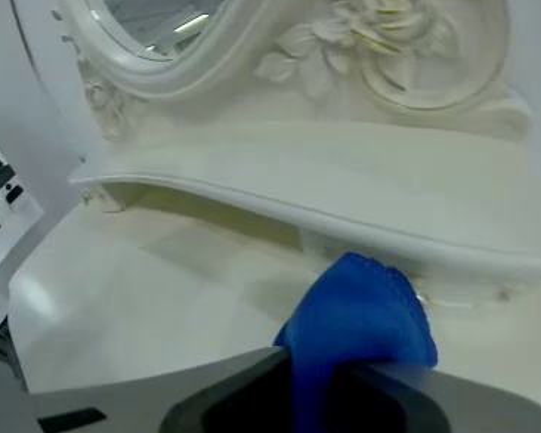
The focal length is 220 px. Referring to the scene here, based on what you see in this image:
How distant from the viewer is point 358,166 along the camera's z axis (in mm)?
141

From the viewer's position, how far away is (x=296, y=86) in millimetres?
205

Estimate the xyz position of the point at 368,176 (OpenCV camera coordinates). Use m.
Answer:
(0.059, -0.026, 0.128)

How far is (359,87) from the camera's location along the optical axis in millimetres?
173

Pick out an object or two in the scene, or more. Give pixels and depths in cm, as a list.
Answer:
- cloth [354,311]: 9.1 cm

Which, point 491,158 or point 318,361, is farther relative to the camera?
point 491,158

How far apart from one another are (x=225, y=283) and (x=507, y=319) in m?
0.24

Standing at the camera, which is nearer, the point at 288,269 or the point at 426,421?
the point at 426,421

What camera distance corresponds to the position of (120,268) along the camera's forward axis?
11.07 inches

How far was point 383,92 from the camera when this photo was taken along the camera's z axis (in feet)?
0.53

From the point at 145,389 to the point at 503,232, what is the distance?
0.520 ft

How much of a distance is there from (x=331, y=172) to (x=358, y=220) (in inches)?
1.97

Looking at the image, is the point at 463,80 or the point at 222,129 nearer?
the point at 463,80

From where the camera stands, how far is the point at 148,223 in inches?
13.34

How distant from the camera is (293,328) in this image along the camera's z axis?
0.09m

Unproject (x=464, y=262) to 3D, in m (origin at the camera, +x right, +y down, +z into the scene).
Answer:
(0.082, 0.018, 0.072)

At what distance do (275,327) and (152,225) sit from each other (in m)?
0.26

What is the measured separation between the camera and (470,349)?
9.9cm
